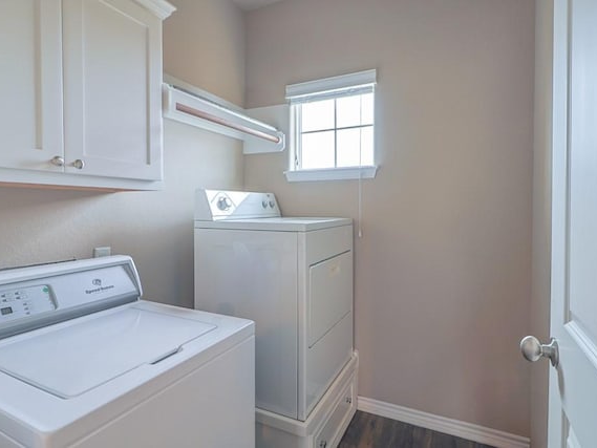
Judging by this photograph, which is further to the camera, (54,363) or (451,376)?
(451,376)

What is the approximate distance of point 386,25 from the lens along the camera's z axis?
6.83ft

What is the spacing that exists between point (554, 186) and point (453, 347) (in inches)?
56.3

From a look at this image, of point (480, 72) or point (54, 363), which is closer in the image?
point (54, 363)

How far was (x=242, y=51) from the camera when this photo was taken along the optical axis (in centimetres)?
247

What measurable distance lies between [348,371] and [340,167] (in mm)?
1291

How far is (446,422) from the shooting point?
1.99m

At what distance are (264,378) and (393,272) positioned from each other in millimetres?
1009

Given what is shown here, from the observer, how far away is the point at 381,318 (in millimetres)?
2144

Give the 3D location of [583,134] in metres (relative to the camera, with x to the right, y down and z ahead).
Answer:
(0.54, -0.17, 0.64)

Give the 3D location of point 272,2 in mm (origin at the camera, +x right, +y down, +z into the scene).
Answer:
(-189, -1578, 2385)

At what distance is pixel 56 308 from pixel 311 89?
1.90m

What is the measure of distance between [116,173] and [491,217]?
186 centimetres

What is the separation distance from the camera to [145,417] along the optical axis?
0.79 metres

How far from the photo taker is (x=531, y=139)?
1776mm

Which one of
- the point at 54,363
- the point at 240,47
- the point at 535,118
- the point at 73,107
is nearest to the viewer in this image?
the point at 54,363

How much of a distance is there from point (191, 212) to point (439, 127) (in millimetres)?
1551

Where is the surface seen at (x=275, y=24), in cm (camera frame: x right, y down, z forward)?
(-17, -143, 240)

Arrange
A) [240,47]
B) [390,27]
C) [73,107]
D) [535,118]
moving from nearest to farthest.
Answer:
1. [73,107]
2. [535,118]
3. [390,27]
4. [240,47]

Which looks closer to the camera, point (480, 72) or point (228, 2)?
point (480, 72)

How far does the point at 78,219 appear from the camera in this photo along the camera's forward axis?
4.60ft

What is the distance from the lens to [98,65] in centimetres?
115

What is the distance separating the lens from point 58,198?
134 cm
